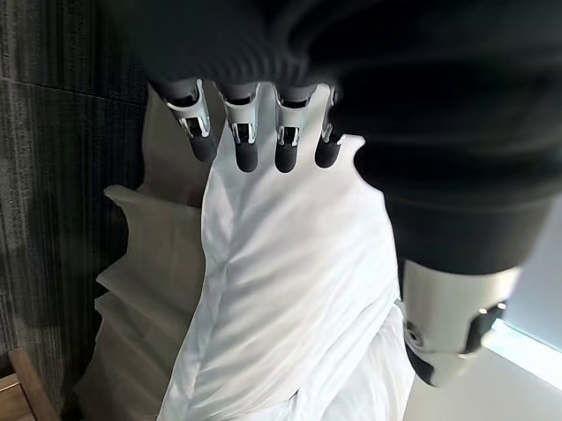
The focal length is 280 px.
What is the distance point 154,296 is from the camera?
1.659 ft

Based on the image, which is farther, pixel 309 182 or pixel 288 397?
pixel 288 397

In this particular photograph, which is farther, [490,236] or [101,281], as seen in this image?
[101,281]

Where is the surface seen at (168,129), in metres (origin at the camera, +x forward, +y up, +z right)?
(0.441, 0.125, -0.175)

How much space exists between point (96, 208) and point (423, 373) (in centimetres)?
84.3

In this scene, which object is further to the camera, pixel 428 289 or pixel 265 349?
pixel 265 349

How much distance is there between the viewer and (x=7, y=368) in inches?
28.11

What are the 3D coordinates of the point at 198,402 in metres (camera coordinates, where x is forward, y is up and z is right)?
(0.375, -0.268, -0.115)

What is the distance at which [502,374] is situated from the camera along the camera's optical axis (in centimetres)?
99.2

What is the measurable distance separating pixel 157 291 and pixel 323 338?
311 millimetres

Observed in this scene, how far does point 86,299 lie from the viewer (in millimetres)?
817

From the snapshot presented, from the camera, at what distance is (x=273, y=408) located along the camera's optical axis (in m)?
0.455

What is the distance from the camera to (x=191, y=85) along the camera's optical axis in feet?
0.346

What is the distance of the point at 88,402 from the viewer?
806 millimetres

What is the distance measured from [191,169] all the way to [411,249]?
391 mm

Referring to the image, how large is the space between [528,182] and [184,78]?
0.087 metres

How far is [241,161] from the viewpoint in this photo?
0.595 ft

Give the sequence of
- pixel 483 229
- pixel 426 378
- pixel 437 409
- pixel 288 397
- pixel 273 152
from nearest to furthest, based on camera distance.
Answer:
1. pixel 483 229
2. pixel 426 378
3. pixel 273 152
4. pixel 288 397
5. pixel 437 409

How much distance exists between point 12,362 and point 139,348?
490 mm

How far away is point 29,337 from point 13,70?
0.662 meters

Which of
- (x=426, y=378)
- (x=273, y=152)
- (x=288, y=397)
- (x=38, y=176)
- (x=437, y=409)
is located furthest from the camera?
(x=437, y=409)

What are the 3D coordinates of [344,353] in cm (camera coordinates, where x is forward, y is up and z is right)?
(62.6, -33.5, 14.9)

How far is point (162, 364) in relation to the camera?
487mm
